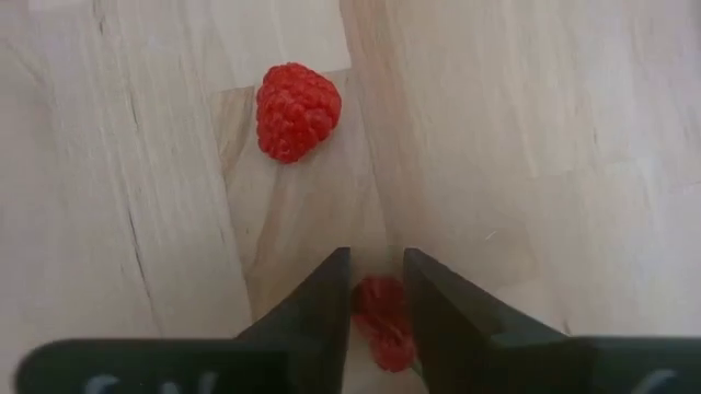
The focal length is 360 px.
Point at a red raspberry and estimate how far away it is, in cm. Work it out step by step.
Pixel: (296, 109)
Endpoints: (271, 158), (315, 71)
Size in the image = sqrt((315 - 271)^2 + (158 - 71)^2) = 97 px
True size: about 2.5 cm
Distance from the camera = focal length * true size / size in the image = 360 * 2.5 / 97 = 9.3 cm
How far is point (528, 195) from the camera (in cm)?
11.2
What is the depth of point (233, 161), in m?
0.10
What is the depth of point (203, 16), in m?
0.10
